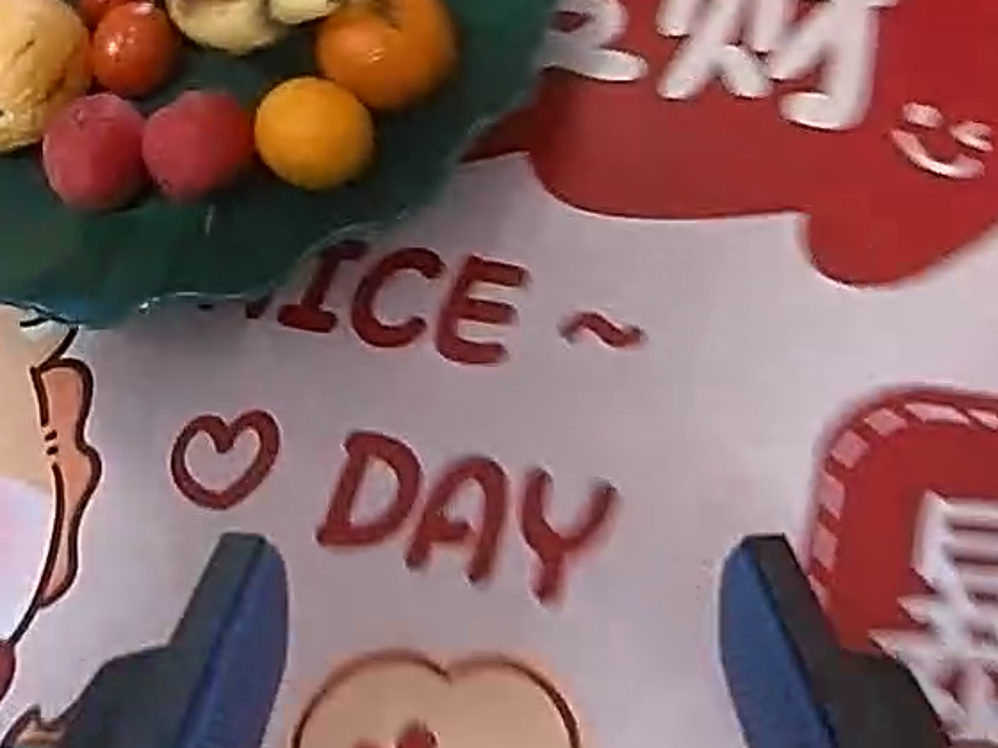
[request] With the photo rotated by two full turns, is the cherry tomato at x=136, y=50 to the left or right of the small orange at x=314, y=132?
[reply] left
[request] Asked which side of the small orange at x=314, y=132 the cherry tomato at x=136, y=50 is on, which answer would be a lie, right or left?
[reply] right
